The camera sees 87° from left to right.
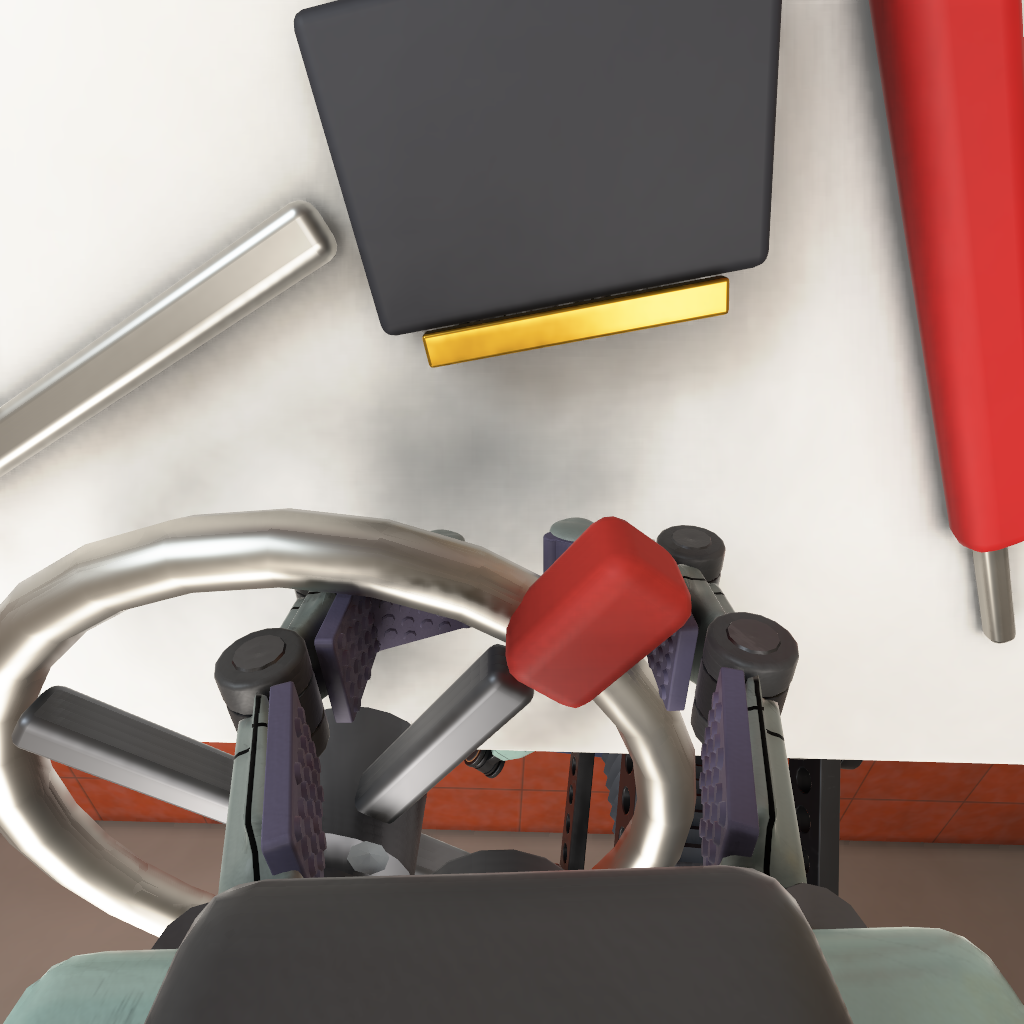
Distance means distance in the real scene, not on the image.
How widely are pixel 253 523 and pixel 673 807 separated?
0.396 feet

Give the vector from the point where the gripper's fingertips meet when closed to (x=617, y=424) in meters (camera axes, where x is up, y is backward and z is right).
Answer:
(0.036, -0.016, 0.032)

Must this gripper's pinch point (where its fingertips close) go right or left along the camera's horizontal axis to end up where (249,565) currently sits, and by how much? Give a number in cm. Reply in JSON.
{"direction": "left", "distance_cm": 4.8}

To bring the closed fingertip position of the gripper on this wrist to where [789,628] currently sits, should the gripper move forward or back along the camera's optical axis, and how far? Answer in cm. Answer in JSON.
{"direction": "forward", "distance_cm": 5.5}

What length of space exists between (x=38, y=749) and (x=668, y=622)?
14.0 cm

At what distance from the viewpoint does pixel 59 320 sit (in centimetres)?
14.2

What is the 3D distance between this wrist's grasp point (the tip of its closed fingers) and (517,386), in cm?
4.7

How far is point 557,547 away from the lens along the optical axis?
0.408ft

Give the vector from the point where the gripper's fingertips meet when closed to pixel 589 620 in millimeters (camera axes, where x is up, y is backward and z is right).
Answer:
(-7, 51, 14)

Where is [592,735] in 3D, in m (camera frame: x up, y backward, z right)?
(-0.094, -0.225, 0.034)

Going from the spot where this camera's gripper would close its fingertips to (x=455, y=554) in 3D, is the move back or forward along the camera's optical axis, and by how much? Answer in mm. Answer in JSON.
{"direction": "back", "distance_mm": 36}

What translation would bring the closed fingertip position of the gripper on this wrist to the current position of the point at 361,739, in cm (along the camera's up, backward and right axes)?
(-5.2, -0.7, -4.1)

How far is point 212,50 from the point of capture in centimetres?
11.4

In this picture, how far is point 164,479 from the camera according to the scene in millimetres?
166

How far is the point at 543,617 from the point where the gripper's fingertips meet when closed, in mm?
47

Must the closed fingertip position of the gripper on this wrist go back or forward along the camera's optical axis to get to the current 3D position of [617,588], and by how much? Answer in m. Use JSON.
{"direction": "back", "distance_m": 0.054}

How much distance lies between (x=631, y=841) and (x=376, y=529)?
12.2 cm

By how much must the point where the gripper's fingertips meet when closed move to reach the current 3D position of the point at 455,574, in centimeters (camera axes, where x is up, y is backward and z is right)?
(-0.1, 3.8, -1.0)

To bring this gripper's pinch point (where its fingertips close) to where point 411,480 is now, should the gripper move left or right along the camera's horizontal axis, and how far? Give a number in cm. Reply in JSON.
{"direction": "left", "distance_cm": 3.0}

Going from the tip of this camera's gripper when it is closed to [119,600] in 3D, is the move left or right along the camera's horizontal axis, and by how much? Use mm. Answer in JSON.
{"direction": "left", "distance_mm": 76}
